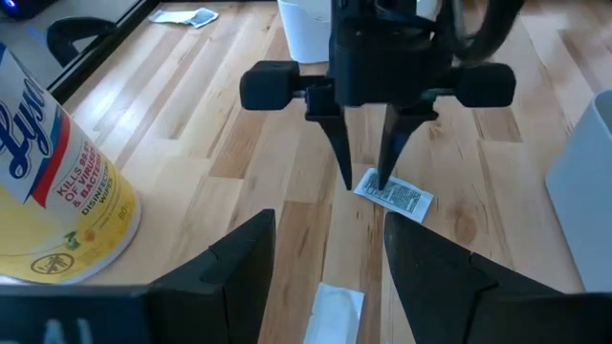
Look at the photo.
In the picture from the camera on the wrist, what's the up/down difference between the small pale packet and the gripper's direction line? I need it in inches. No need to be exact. 4 down
